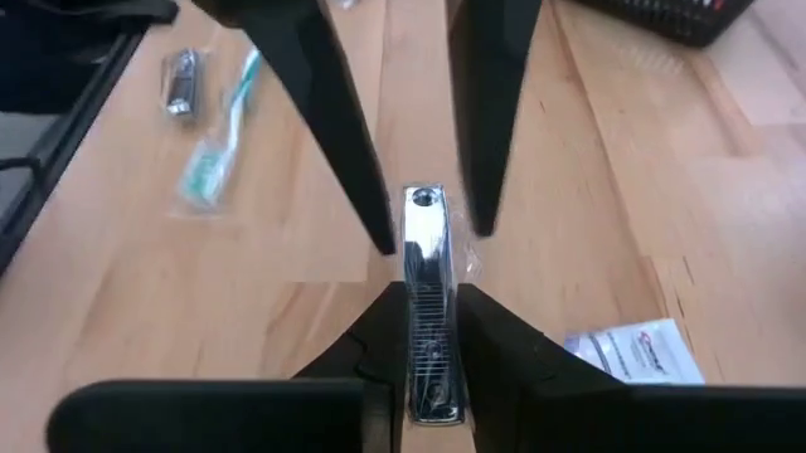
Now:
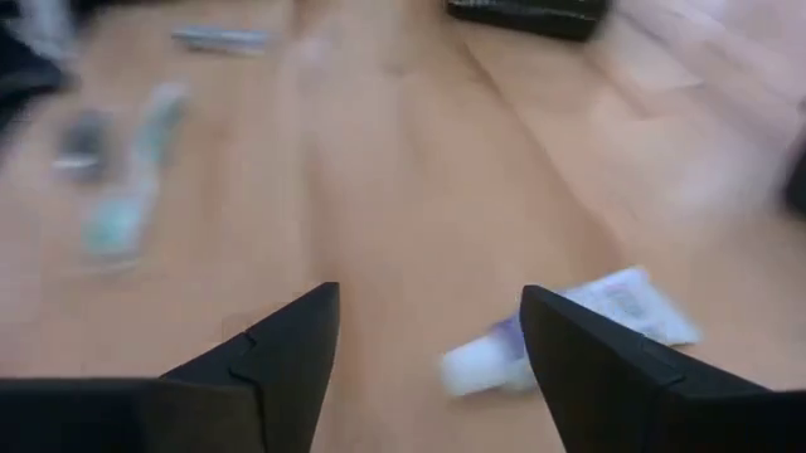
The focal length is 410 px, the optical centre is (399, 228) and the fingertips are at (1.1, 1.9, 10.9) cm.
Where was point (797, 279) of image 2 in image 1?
out of view
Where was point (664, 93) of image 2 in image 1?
[766, 128]
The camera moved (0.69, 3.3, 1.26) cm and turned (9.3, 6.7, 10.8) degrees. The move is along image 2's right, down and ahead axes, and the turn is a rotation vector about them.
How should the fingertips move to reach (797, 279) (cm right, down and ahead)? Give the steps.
Match in image 1: out of view, so can't triangulate
Depth ~ 17.2 cm
Right of the camera ~ 16.9 cm
Down from the camera ~ 2.2 cm
Offset = (right, down, depth) - fingertips = (16.9, 2.2, 17.2) - (1.1, 1.9, 10.9) = (15.8, 0.3, 6.3) cm
If I closed now, would that point be between the fingertips? no
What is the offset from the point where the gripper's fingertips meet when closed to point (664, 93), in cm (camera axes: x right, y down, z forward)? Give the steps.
Match in image 1: (766, 128)
Lens distortion: small
With the camera's turn undone = (766, 128) rotated by (-9.3, -6.7, -10.8) degrees = (661, 147)
Parallax in y = 147 - 93 = 54 px
Pixels from centre = 147 - 228 = -81 px
Depth = (focal length * move down - pixels from centre * move ahead) / parallax = (410 * 3.3 - (-81) * 1.26) / 54 = (1353 - (-102.06)) / 54 = 1455.06 / 54 = 26.9 cm
Right of the camera ~ 17.6 cm
Down from the camera ~ -9.0 cm
Offset = (right, down, depth) - fingertips = (17.6, -9.0, 26.9) - (1.1, 1.9, 10.9) = (16.5, -10.9, 16.0) cm
If I closed now, would that point be between the fingertips? no
